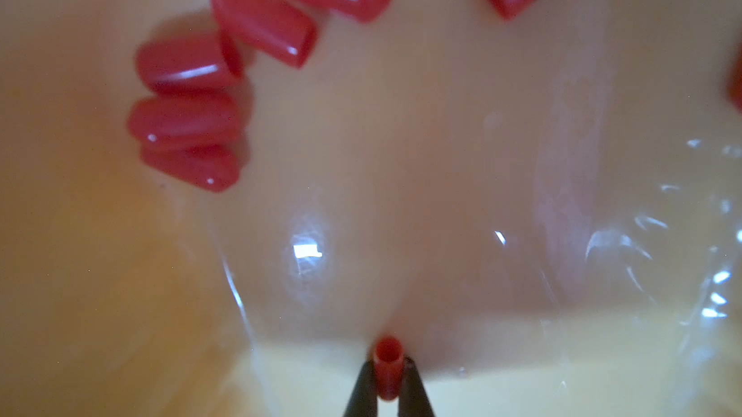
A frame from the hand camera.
1. How far is it from the fingertips to the small bright red rubber sleeve seen at 260,19? Tell me briefly.
Distance is 94 millimetres.
